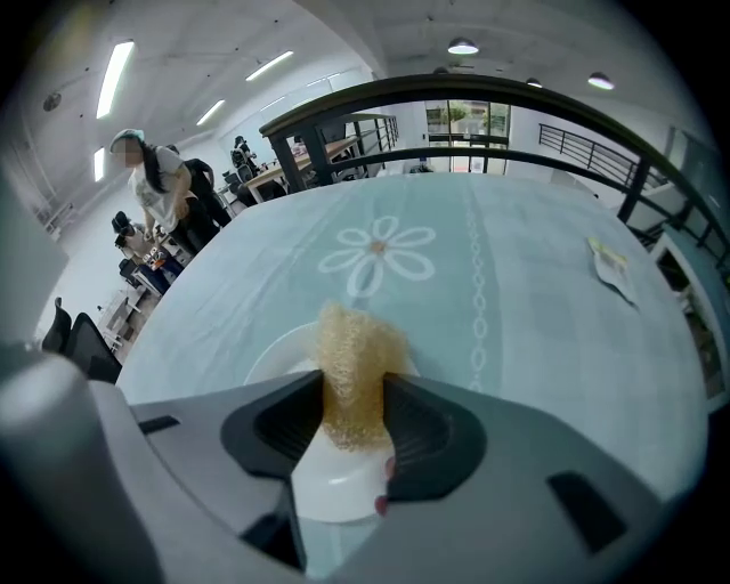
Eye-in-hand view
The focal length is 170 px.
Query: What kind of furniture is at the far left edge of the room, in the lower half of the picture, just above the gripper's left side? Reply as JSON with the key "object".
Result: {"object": "black office chair"}
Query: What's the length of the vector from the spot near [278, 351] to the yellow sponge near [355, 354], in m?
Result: 0.088 meters
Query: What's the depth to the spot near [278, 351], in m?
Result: 0.145 meters
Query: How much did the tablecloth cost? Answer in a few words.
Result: Can't tell from the photo.
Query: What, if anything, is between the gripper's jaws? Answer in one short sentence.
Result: The gripper is holding a rough, yellowish, fibrous piece that looks like a sponge or loofah.
